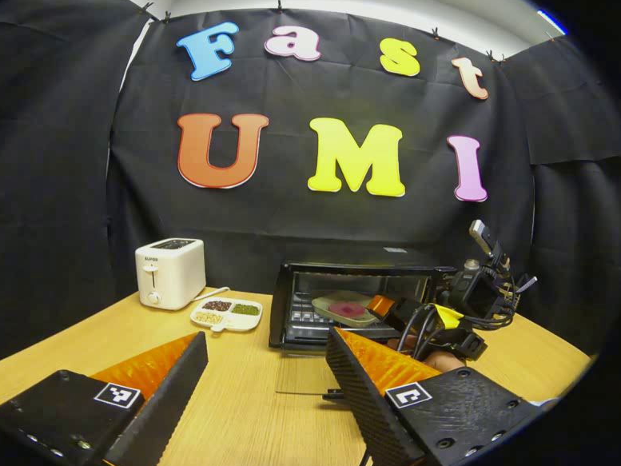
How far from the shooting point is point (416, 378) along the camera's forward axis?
8.8 cm

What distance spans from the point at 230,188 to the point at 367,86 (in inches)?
25.80

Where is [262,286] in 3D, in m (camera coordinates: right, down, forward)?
(-0.149, 0.195, 0.787)

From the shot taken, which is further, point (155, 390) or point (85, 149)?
point (85, 149)

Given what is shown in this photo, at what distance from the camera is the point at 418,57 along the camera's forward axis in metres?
0.786

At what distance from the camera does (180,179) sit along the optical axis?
71.7 cm

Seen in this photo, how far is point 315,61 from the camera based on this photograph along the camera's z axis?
0.743 meters

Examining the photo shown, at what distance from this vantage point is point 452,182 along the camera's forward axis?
2.685ft

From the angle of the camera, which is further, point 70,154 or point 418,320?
point 70,154

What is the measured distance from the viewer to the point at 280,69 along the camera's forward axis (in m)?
0.734

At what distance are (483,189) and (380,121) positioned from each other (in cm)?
50.1

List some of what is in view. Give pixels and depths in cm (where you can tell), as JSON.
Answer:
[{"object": "bench", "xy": [241, 420]}, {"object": "electric oven", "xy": [357, 304], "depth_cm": 52.6}]

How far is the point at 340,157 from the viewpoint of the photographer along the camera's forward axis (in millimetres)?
803

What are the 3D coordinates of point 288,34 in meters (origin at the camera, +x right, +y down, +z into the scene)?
(-0.040, -0.881, 0.712)

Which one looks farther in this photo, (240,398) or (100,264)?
(100,264)

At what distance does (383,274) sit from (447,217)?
578mm

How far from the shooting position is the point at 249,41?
0.693 metres

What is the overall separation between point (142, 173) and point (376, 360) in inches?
33.69
